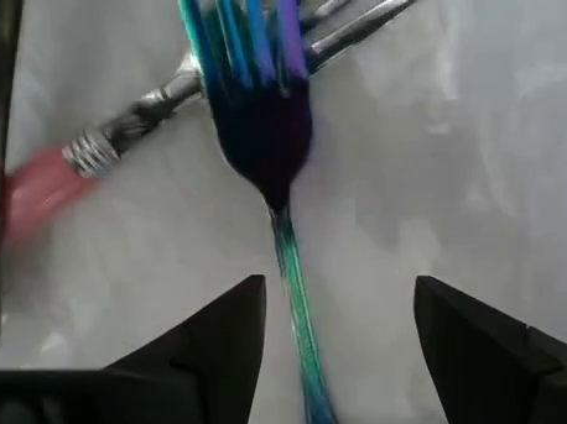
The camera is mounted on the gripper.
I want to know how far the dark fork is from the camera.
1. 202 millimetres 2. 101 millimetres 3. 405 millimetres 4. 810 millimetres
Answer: 2.
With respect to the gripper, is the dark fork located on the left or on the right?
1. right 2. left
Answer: 2.
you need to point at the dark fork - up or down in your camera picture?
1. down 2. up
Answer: 2.
